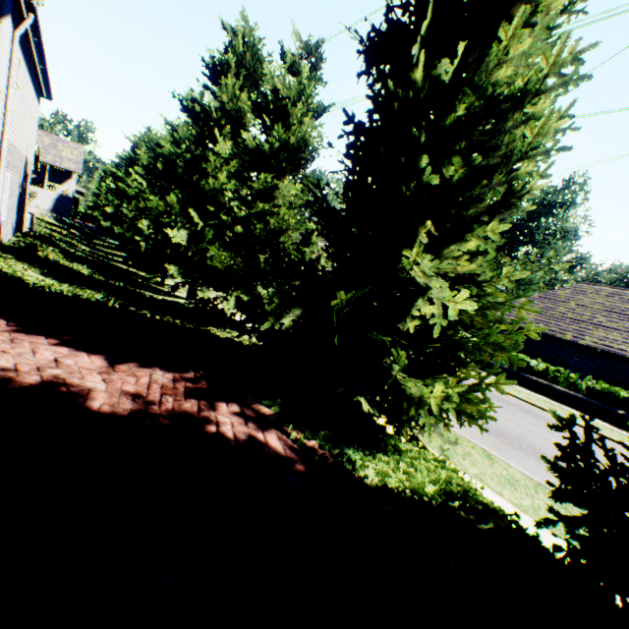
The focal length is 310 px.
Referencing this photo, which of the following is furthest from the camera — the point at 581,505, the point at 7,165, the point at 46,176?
the point at 46,176

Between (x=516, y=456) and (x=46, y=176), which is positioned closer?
(x=516, y=456)

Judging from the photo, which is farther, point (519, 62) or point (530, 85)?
point (519, 62)

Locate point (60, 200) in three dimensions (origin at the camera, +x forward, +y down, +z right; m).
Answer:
(43.91, -15.85, -35.47)

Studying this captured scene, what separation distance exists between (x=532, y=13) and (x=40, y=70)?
16.7 metres

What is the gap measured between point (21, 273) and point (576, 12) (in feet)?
43.8

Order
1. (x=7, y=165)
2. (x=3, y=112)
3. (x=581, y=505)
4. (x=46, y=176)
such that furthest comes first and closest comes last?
1. (x=46, y=176)
2. (x=7, y=165)
3. (x=3, y=112)
4. (x=581, y=505)

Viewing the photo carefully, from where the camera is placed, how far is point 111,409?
3.55 metres

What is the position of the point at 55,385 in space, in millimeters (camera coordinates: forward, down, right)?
(3619, 820, -2980)

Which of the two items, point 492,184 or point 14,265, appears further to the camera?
point 14,265

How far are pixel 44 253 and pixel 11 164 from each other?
3.01 m

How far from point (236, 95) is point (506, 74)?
12.3m

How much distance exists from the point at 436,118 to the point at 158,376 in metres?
5.46

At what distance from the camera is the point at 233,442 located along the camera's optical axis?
374 centimetres

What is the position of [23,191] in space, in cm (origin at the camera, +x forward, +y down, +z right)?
(1394, -547, -1291)

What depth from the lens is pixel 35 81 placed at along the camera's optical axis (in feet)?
43.4

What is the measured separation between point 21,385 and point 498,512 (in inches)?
236

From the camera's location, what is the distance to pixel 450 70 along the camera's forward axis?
4.41 meters

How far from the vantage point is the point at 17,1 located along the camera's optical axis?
8.05 metres

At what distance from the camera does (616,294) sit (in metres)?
21.7

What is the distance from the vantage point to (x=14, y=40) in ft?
27.6

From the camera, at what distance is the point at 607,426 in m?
15.1

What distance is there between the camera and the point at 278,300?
459 cm
